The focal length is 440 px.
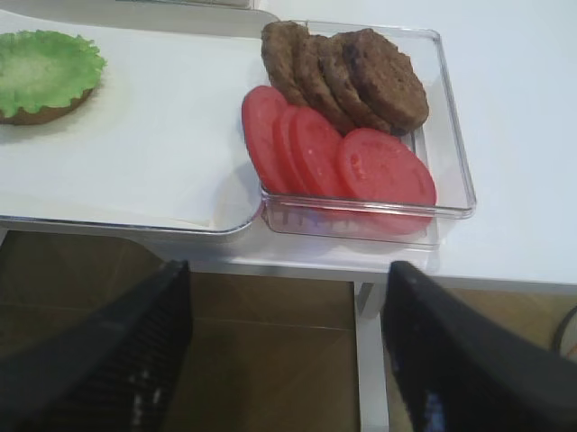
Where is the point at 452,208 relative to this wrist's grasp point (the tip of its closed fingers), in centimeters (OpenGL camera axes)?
(9.7, 2.2, -14.3)

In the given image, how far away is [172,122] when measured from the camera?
1.194ft

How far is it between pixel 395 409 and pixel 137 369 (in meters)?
1.052

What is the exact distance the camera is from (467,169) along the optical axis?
11.21 inches

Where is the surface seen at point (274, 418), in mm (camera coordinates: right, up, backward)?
(-37, -488, -1002)

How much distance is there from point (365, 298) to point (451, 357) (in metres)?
1.025

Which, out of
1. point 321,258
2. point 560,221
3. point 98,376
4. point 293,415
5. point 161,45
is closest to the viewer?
point 98,376

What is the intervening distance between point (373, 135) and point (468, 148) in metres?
0.094

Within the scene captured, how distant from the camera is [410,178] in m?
0.323

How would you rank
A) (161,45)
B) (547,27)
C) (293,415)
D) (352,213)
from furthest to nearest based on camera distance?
(293,415) → (547,27) → (161,45) → (352,213)

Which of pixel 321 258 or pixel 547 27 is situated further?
pixel 547 27

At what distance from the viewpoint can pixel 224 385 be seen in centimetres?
103.8

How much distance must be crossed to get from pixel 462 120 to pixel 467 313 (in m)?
0.331

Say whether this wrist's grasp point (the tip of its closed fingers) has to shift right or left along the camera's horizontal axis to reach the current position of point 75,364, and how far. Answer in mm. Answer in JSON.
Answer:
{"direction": "left", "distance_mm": 32}

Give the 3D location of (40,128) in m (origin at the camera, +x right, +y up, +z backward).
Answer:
(-0.199, 0.059, -0.352)

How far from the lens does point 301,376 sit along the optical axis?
41.46 inches

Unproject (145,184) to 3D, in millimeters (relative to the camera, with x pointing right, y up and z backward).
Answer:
(-107, 14, -326)

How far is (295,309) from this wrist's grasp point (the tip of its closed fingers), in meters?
1.056

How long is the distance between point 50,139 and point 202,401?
0.843 metres

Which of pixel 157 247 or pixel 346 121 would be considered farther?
pixel 346 121

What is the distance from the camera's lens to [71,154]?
1.111ft

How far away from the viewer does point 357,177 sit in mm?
297

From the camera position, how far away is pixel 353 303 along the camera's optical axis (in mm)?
1165

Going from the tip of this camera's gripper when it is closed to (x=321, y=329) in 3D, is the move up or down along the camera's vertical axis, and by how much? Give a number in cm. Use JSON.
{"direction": "down", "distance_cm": 29.9}

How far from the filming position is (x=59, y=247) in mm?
1207

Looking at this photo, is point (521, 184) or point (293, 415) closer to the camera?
point (521, 184)

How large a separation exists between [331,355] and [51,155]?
89.7 cm
